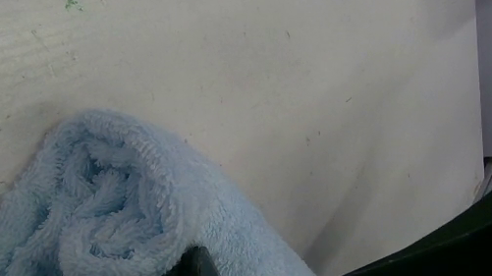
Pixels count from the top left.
How should I move, left or right, to get my gripper in line with the blue towel at pixel <116, 195>?
a: right
b: left
Answer:
b
